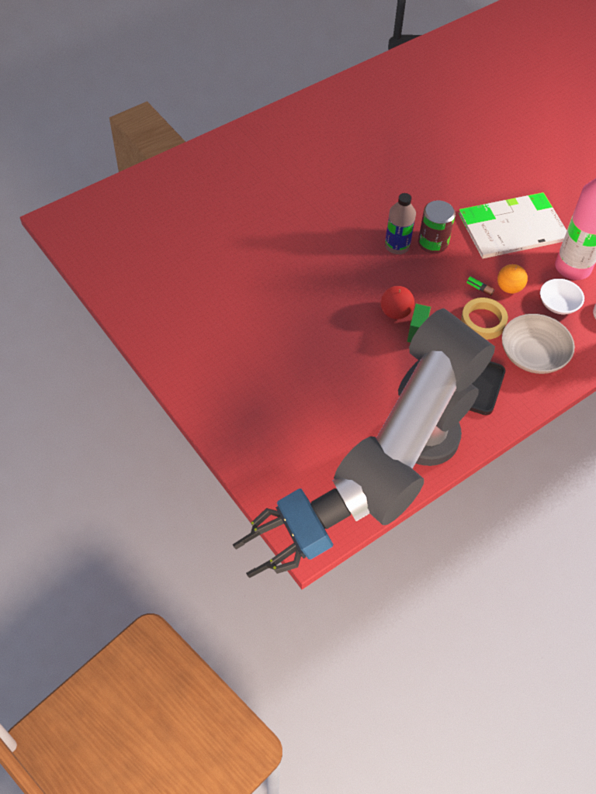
| the bowl located at [538, 343] camera depth | 2.14 meters |
| the spot at [550, 344] distance from lens | 2.14 meters |
| 3D distance between the bottle located at [400, 225] and the book located at [513, 225] | 0.32 meters |
| the book located at [513, 225] distance from lens | 2.33 meters |
| distance from the battery located at [480, 285] to the spot at [394, 553] | 0.86 meters |
